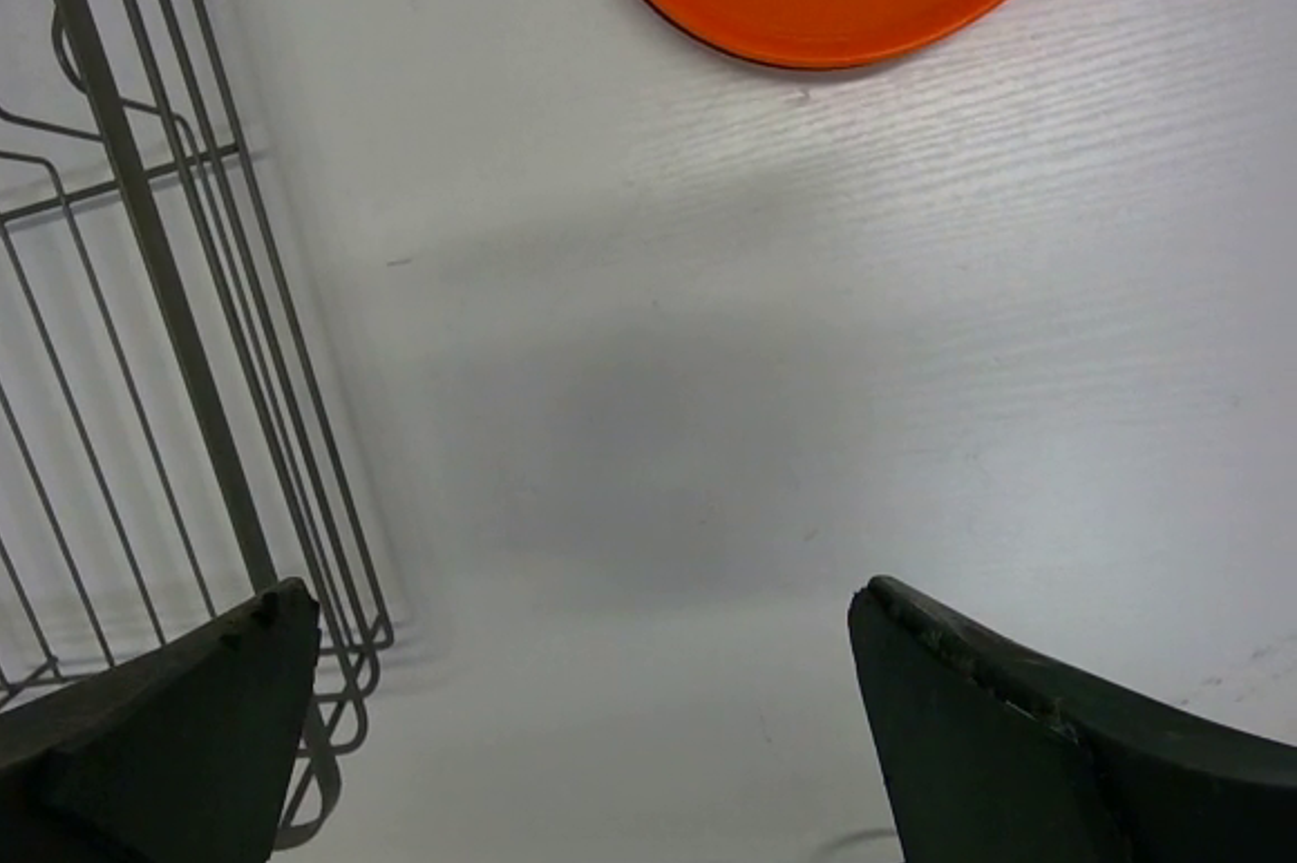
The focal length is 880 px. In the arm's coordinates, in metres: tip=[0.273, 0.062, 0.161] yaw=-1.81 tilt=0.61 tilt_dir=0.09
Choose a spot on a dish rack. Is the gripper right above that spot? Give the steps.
Dish rack: at (101, 401)
Where the gripper would land: (692, 396)
Error right in the image ≈ -0.241 m
Error up in the image ≈ -0.009 m
Image right, in the arm's axes = (cos(yaw), sin(yaw)) = (cos(-1.81), sin(-1.81)) = (-0.237, -0.972)
Image up, in the arm's axes = (-sin(yaw), cos(yaw)) = (0.972, -0.237)
Move = error right * image right + error up * image up = -0.241 * (-0.237, -0.972) + (-0.009) * (0.972, -0.237) = (0.048, 0.236) m
Target = tip + move = (0.273, 0.062) + (0.048, 0.236) = (0.321, 0.298) m
Distance to move = sqrt(0.048^2 + 0.236^2) = 0.241 m
Lined up (within 0.02 m)? 0.241 >= 0.02, so no
